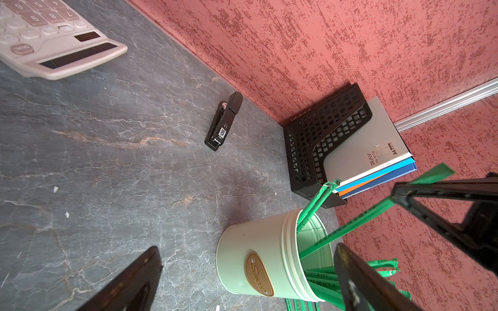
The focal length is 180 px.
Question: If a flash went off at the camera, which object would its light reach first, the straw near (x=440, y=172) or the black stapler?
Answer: the straw

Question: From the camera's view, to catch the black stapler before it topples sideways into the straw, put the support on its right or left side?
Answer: right

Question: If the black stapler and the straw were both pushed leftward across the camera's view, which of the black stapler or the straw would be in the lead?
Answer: the black stapler

